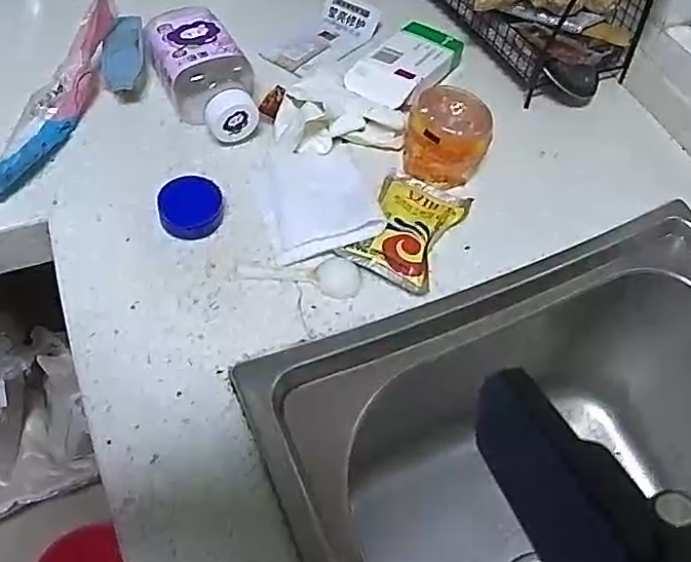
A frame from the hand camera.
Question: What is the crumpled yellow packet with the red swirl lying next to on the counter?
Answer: The yellow packet is lying next to a folded white cloth or tissue.

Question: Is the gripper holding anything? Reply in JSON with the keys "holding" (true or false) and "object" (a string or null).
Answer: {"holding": false, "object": null}

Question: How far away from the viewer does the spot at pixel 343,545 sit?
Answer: 285 millimeters

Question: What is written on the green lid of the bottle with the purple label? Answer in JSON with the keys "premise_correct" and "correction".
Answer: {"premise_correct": false, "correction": "The lid of the bottle with the purple label is white, not green, and it has a small dark picture on it."}

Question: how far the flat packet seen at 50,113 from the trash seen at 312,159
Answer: 193 millimeters

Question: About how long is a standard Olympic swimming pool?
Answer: 50 metres

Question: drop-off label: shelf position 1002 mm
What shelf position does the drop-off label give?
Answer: The label gives a shelf position of 1002 mm.

